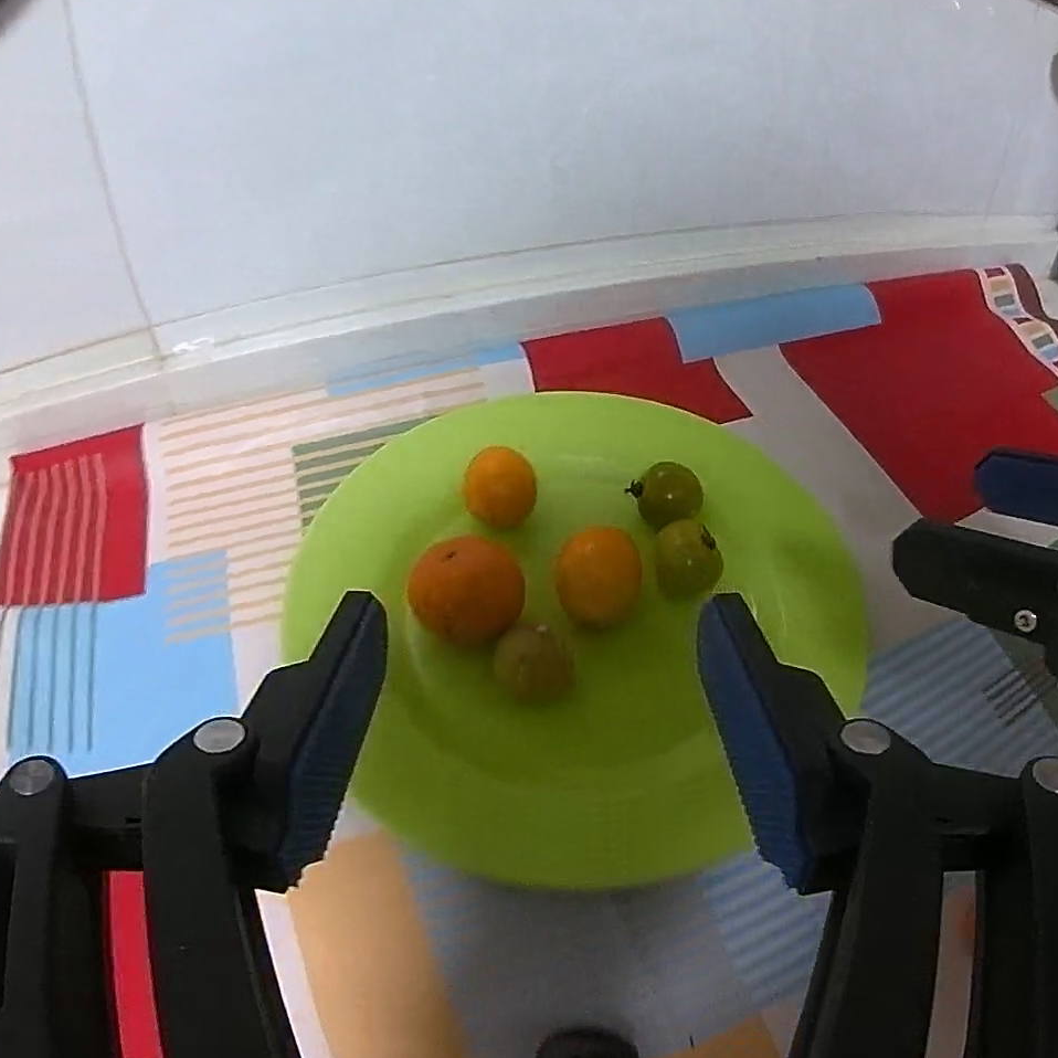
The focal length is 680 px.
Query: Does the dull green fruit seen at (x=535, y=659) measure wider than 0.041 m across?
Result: no
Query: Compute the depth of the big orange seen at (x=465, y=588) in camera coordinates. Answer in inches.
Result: 8.9 in
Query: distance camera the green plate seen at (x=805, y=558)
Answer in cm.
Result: 25.7 cm
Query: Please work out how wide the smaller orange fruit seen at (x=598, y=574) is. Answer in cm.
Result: 3.2 cm
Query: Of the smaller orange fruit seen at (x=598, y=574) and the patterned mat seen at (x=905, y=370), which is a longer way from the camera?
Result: the patterned mat
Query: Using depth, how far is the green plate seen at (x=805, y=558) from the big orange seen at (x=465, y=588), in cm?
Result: 13.6 cm
